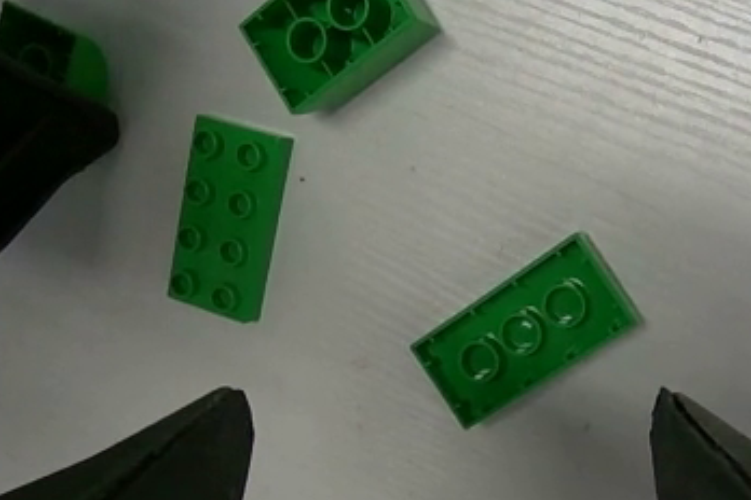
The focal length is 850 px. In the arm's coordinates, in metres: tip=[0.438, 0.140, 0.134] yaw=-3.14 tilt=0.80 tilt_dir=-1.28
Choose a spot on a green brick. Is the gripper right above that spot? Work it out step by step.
Green brick: at (564, 304)
Spot straight below the gripper: (567, 327)
Error right in the picture ≈ -0.002 m
Error up in the picture ≈ 0.007 m
Picture right, in the arm's axes = (cos(yaw), sin(yaw)) = (cos(-3.14), sin(-3.14)) = (-1.000, -0.002)
Picture up, in the arm's axes = (-sin(yaw), cos(yaw)) = (0.002, -1.000)
Move = error right · picture right + error up · picture up = -0.002 · (-1.000, -0.002) + 0.007 · (0.002, -1.000) = (0.002, -0.007) m
Target = tip + move = (0.438, 0.140) + (0.002, -0.007) = (0.440, 0.133) m
Distance to move = √(0.002² + (-0.007)²) = 0.007 m
Lined up (within 0.02 m)? 0.007 < 0.02, so yes
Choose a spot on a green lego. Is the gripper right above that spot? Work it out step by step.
Green lego: at (348, 18)
Spot straight below the gripper: (567, 327)
Error right in the picture ≈ -0.065 m
Error up in the picture ≈ 0.090 m
Picture right, in the arm's axes = (cos(yaw), sin(yaw)) = (cos(-3.14), sin(-3.14)) = (-1.000, -0.002)
Picture up, in the arm's axes = (-sin(yaw), cos(yaw)) = (0.002, -1.000)
Move = error right · picture right + error up · picture up = -0.065 · (-1.000, -0.002) + 0.090 · (0.002, -1.000) = (0.065, -0.090) m
Target = tip + move = (0.438, 0.140) + (0.065, -0.090) = (0.503, 0.050) m
Distance to move = √(0.065² + (-0.090)²) = 0.111 m
Lined up (within 0.02 m)? 0.111 ≥ 0.02, so no
